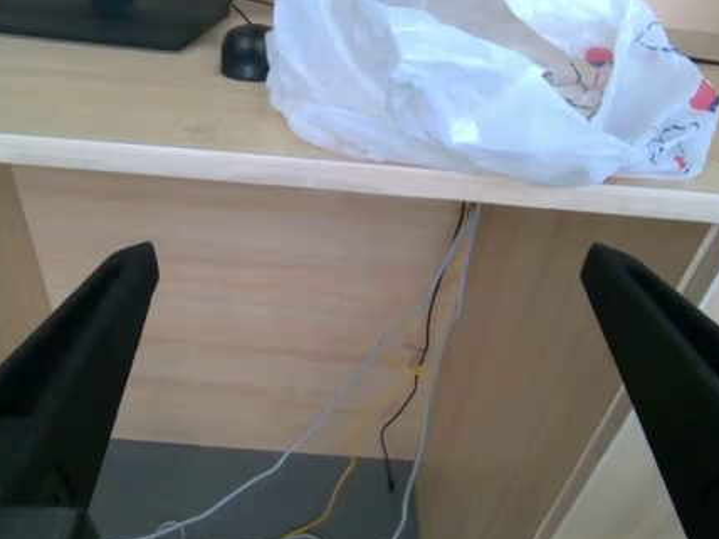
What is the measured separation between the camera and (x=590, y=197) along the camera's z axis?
330 mm

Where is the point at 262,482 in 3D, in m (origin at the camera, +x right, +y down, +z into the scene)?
(-0.223, 0.486, 1.228)

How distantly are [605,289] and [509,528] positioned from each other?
2.176ft

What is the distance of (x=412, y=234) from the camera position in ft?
3.072

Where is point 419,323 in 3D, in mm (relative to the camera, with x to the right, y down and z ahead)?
(107, 104, 1046)

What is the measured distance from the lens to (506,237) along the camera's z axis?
0.760 metres

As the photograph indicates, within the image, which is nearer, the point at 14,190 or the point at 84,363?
the point at 84,363

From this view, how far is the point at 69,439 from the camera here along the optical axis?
0.081m

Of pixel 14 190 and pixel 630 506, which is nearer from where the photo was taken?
pixel 630 506

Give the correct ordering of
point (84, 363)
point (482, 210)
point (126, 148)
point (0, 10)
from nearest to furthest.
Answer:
point (84, 363), point (126, 148), point (0, 10), point (482, 210)

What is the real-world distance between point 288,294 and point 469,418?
15.28 inches

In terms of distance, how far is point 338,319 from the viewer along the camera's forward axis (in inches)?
41.49

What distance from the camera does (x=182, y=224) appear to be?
3.069ft

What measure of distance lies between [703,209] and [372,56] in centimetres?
21.5

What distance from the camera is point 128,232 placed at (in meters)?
0.948

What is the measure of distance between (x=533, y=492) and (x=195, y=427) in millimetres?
880

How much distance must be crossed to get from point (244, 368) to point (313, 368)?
0.146m

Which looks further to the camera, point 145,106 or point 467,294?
point 467,294

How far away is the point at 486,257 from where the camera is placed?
83.3cm

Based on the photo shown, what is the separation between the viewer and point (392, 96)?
0.252 m

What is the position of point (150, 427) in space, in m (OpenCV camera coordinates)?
(-0.503, 0.379, 1.281)

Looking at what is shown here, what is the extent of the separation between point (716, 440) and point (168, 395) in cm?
124.5

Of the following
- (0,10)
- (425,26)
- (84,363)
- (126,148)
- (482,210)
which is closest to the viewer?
(84,363)
